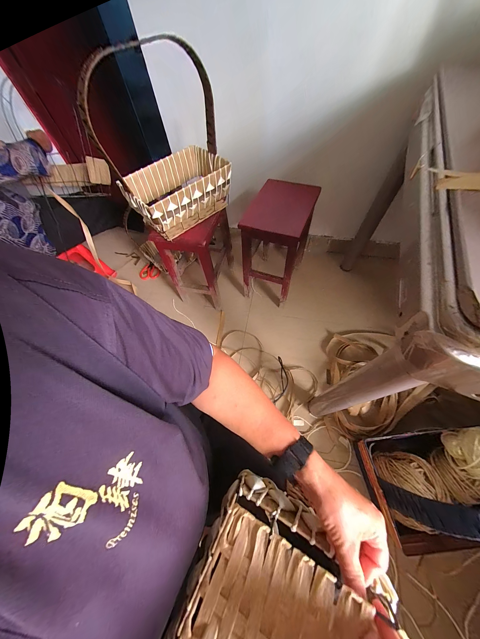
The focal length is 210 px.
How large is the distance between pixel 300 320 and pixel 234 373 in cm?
83.3

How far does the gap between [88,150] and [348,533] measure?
1.521 metres

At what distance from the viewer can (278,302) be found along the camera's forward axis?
1.127 metres

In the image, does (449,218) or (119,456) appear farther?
(449,218)

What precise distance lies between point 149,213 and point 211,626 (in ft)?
2.685

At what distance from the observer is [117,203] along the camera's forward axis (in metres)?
1.187

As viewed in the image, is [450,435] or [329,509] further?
[450,435]

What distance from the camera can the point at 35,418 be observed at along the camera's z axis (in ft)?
0.420

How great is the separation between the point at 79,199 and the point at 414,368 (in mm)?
1687

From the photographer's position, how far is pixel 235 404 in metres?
0.301

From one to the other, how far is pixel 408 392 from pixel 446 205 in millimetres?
775

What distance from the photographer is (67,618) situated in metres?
0.142

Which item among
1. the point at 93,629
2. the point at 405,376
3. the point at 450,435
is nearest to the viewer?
the point at 93,629

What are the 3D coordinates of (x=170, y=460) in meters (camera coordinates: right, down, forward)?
(-0.071, 0.145, 0.213)

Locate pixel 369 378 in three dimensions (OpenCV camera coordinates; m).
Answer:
(0.266, 0.122, 0.427)

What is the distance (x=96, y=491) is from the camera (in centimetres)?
15.4

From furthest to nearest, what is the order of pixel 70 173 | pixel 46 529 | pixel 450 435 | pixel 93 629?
pixel 70 173 → pixel 450 435 → pixel 93 629 → pixel 46 529

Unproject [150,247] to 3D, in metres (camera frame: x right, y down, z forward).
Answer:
(-0.550, -0.443, 1.271)

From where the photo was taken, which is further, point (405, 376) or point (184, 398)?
point (405, 376)

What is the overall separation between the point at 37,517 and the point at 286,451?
0.243 m

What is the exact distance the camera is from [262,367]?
3.196 feet

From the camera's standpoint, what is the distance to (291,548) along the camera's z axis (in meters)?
0.230

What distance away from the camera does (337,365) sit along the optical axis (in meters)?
0.942
